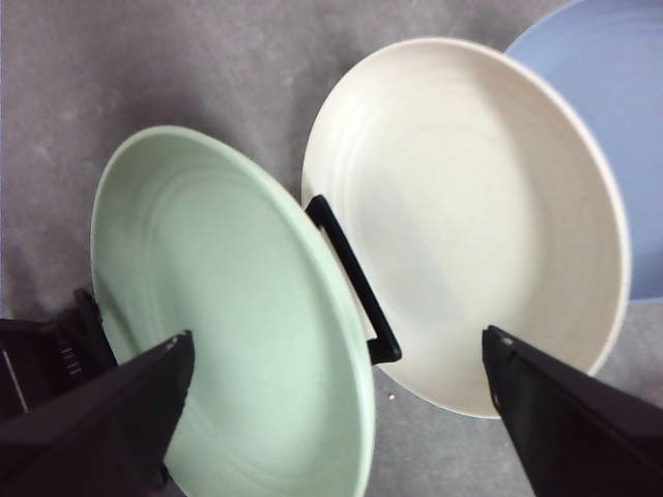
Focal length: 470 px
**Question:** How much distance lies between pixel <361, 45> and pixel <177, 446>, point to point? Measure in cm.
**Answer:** Roughly 34.4 cm.

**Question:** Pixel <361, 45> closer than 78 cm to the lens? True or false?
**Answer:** true

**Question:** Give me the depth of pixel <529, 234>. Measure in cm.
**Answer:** It's roughly 23.1 cm from the lens.

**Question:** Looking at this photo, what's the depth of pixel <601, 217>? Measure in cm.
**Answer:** Maybe 19.8 cm.

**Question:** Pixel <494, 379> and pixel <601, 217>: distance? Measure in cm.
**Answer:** About 10.7 cm apart.

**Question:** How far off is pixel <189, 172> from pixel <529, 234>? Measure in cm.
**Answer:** I get 16.8 cm.

